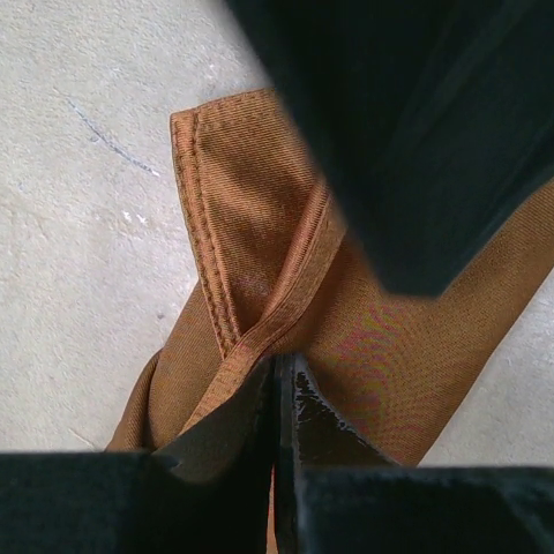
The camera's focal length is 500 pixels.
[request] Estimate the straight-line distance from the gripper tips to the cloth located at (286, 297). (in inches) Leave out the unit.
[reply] 1.0
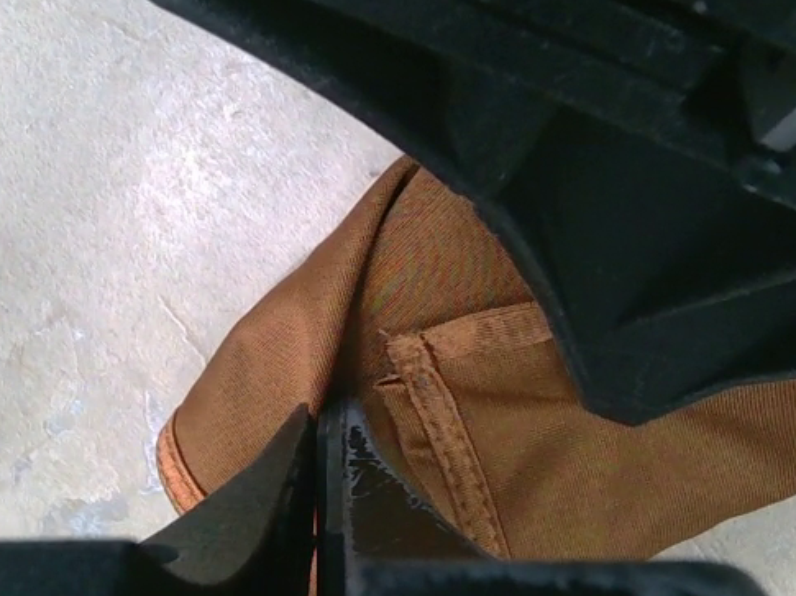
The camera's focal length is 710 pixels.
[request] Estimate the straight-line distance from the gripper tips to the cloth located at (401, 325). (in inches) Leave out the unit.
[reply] 1.0
